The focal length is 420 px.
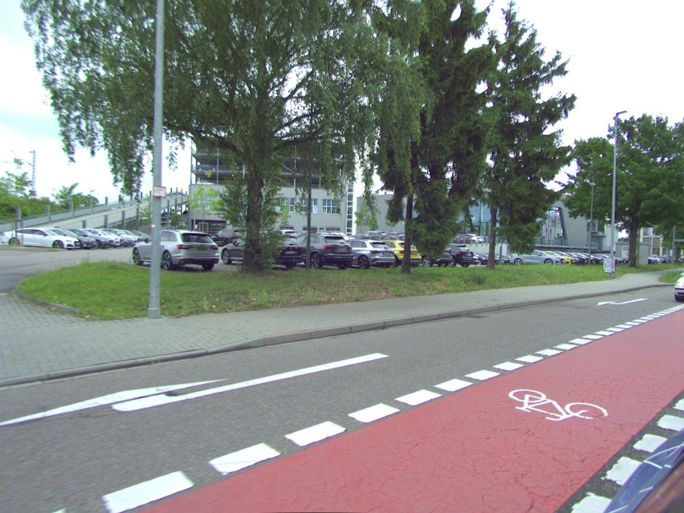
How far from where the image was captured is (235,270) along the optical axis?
44.5 feet

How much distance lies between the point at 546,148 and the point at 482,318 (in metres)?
13.5

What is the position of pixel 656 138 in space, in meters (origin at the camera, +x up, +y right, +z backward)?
(9.64, 26.68, -37.67)

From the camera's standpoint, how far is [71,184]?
68.4 metres

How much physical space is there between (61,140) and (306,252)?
9107 millimetres

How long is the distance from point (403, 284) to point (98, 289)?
9.03 metres

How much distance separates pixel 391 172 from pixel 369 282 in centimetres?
388

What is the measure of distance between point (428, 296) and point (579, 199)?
37836mm

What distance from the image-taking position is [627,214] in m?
41.8

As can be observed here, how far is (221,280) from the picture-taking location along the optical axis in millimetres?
11802

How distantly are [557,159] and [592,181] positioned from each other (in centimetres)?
2902

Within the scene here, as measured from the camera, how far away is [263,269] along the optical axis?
13.9 m

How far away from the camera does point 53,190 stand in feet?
223

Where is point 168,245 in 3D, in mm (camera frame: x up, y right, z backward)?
(368, -6135, -14677)

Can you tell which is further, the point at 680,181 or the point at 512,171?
the point at 680,181

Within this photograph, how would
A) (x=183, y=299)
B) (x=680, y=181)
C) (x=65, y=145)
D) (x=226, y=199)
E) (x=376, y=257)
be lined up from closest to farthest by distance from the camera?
(x=183, y=299) < (x=65, y=145) < (x=226, y=199) < (x=376, y=257) < (x=680, y=181)

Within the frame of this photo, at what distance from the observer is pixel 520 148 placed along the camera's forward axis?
68.7ft

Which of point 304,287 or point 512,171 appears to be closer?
point 304,287

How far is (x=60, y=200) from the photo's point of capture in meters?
67.5

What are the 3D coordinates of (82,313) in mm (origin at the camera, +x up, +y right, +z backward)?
(-1022, -4868, -7677)

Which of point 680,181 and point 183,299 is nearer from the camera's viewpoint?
point 183,299

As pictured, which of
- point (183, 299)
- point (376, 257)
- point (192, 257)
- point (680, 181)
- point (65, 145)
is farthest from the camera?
point (680, 181)

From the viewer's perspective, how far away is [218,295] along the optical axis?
9.81 m
